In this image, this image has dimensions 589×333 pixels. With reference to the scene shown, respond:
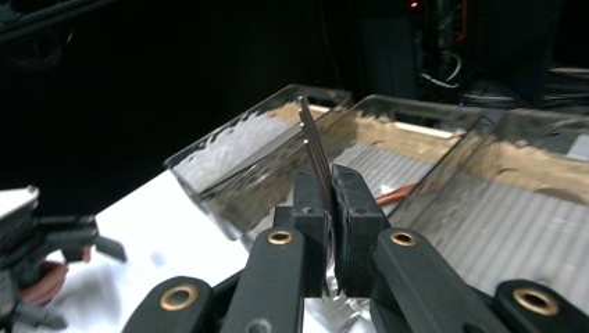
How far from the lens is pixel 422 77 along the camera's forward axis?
56.94 inches

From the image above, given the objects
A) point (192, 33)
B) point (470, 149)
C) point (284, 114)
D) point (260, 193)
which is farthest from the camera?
point (192, 33)

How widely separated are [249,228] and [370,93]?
1.289 m

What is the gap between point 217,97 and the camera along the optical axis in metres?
1.214

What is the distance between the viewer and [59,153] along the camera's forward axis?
947 millimetres

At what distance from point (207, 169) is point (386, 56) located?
44.92 inches

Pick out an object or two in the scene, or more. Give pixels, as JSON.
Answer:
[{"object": "fork", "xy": [314, 142]}]

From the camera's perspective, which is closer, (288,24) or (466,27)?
(288,24)

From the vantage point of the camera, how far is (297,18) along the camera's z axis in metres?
1.335

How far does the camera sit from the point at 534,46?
1176 mm

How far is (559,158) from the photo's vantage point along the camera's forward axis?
11.67 inches

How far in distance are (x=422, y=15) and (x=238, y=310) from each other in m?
1.643

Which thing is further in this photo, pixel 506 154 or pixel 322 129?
pixel 322 129

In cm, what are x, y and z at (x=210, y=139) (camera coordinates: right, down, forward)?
(-13.2, -4.5, 48.2)

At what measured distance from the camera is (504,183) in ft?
1.061

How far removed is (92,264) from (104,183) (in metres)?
0.722

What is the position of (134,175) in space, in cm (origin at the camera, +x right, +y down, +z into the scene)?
(-58.7, 2.9, 110.7)

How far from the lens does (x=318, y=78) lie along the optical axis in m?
1.518
